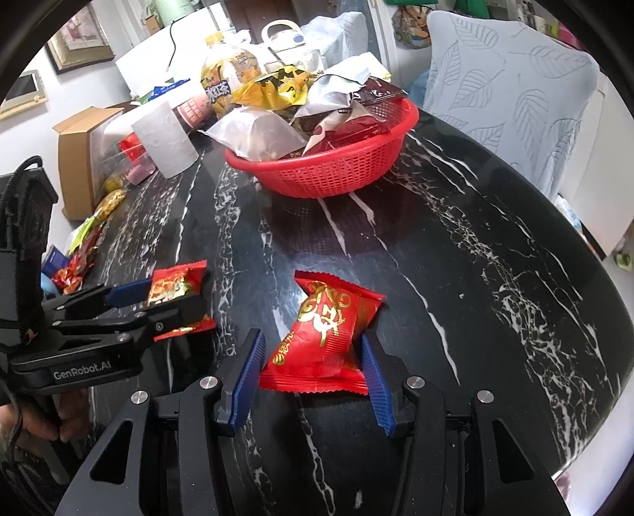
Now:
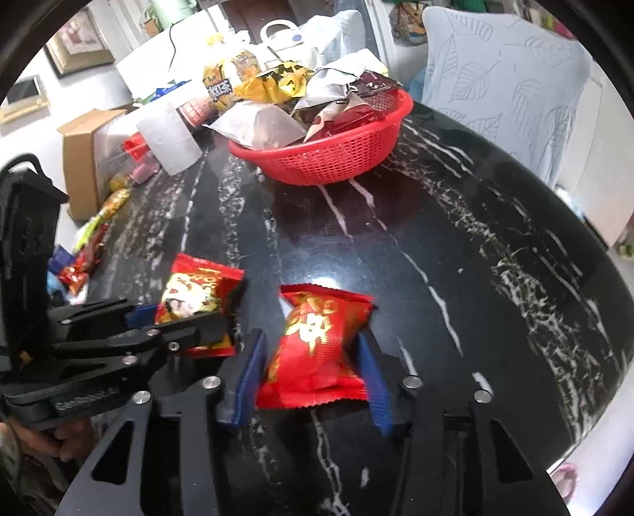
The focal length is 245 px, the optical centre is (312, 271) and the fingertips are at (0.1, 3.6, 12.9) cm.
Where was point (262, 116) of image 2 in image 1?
[260, 124]
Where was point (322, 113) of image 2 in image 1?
[323, 122]
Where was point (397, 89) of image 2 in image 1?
[401, 98]
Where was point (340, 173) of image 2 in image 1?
[340, 187]
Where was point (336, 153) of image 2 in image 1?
[337, 167]
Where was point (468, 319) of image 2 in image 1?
[467, 347]
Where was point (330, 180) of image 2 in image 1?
[329, 194]
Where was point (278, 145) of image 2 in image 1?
[276, 155]
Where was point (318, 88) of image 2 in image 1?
[320, 96]
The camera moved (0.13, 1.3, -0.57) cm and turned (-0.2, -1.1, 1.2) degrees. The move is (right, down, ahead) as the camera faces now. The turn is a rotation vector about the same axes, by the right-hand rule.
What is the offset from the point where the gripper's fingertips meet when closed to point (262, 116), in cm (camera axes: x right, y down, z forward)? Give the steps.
Same point in image 1: (260, 124)
Lens distortion: too large to triangulate
Estimated depth ≈ 15.8 cm
Right of the camera ≈ -3.8 cm
Down from the camera ≈ -11.9 cm
From the fingertips = (right, down, depth) − fingertips = (-3.8, -11.9, 15.8) − (0.1, 3.6, 12.9) = (-3.9, -15.5, 2.9) cm
Between the fingers? no
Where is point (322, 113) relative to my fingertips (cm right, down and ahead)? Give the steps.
Same point in image 1: (323, 122)
Lens distortion: too large to triangulate
Estimated depth ≈ 16.2 cm
Right of the camera ≈ 0.8 cm
Down from the camera ≈ -12.3 cm
From the fingertips = (right, down, depth) − fingertips = (0.8, -12.3, 16.2) − (0.1, 3.6, 12.9) = (0.7, -15.9, 3.3) cm
Between the fingers? no
